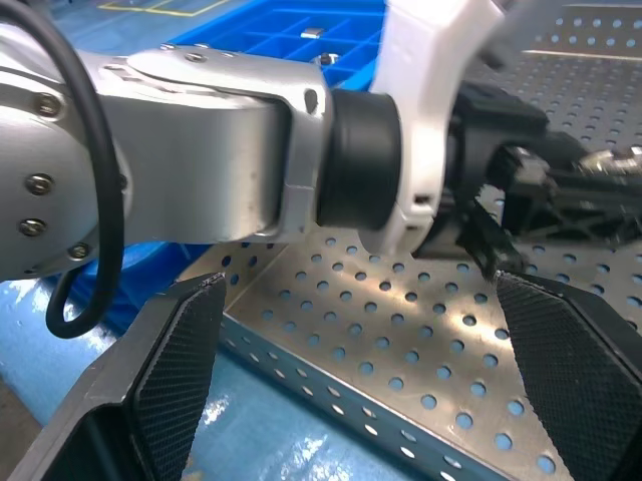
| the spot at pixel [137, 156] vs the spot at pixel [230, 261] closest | spot at pixel [137, 156] |
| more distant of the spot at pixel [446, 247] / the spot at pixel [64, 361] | spot at pixel [64, 361] |
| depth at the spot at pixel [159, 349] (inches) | 2.6 |
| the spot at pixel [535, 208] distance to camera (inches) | 5.1 |
